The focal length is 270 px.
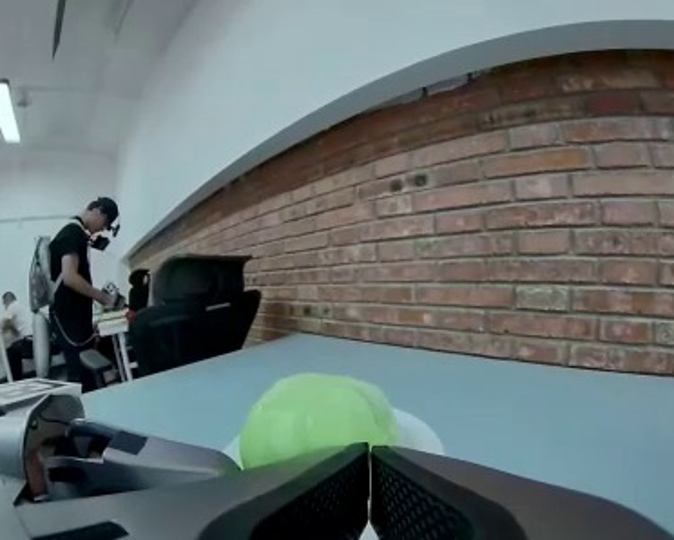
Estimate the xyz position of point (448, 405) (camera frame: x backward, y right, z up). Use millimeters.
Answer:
(-370, 172, -210)

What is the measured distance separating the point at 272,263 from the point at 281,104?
56.6 centimetres

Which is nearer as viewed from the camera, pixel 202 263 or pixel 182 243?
pixel 202 263

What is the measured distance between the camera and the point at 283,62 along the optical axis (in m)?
0.80

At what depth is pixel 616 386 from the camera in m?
0.30

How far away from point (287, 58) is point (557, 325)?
1051mm

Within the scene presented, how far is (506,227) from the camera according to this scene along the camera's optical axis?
20.19 inches

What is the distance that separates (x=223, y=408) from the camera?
422mm

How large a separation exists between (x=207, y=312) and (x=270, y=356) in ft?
0.84

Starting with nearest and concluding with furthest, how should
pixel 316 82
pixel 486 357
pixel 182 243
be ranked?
pixel 486 357
pixel 316 82
pixel 182 243

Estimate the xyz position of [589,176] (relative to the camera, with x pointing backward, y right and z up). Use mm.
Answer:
(-394, 477, 200)

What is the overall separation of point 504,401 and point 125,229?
3.81 m

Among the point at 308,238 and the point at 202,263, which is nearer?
the point at 202,263

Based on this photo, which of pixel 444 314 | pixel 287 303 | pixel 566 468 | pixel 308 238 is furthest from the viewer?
pixel 287 303

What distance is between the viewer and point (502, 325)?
1.690 ft

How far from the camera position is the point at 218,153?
109.9cm

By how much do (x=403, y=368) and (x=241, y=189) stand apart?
1.06m

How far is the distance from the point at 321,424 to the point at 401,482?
0.05 m

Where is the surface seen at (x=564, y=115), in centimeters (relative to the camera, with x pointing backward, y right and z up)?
(-41.7, 44.6, 33.6)

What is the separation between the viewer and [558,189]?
1.436 ft

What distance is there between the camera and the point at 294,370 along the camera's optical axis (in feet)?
1.94

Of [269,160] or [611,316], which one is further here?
[269,160]

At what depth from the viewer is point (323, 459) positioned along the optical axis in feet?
0.28
